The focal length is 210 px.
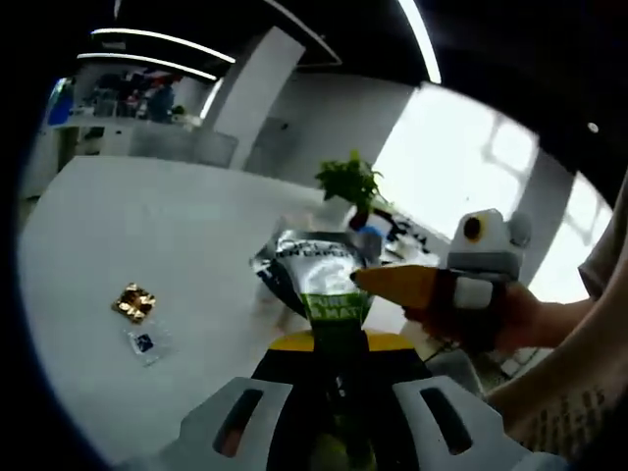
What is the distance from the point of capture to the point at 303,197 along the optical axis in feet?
4.04

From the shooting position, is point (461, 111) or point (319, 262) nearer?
point (319, 262)

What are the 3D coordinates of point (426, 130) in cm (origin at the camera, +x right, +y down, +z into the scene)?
(106.1, -128.1, 198.3)

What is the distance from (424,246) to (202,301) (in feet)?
4.84

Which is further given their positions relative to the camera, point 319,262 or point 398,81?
point 398,81

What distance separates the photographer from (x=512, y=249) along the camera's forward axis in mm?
138

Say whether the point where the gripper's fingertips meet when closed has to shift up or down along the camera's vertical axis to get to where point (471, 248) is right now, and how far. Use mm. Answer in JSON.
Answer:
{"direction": "up", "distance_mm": 43}

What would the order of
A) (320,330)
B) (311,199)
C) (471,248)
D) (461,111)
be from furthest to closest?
(461,111) → (311,199) → (471,248) → (320,330)

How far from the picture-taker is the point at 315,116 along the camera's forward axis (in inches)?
102.74

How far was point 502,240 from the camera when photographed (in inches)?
5.62

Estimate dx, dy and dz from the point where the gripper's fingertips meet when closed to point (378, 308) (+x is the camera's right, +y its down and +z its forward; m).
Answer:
(0.116, 0.122, 0.383)

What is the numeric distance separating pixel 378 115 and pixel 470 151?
1.20m

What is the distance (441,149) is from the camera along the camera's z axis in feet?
6.35

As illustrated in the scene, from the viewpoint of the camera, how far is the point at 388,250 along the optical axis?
40.45 inches

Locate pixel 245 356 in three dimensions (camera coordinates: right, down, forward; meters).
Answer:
(-0.121, 0.158, 0.236)

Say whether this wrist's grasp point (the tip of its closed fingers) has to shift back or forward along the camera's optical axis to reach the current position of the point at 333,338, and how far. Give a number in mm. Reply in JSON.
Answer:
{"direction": "back", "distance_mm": 28}

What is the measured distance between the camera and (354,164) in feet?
3.39

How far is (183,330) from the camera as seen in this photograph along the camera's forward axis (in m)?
0.21

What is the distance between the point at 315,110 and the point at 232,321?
309.0 cm

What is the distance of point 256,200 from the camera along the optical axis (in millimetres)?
802

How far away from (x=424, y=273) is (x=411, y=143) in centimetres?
241.2

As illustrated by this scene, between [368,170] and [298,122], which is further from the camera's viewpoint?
[298,122]

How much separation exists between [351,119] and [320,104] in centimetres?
61.5

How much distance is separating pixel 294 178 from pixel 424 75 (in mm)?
2344

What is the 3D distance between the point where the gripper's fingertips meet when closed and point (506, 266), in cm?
16.1

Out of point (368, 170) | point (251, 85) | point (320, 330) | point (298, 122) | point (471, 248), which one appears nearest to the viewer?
point (320, 330)

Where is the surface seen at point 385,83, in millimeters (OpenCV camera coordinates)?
(675, -2083, 2119)
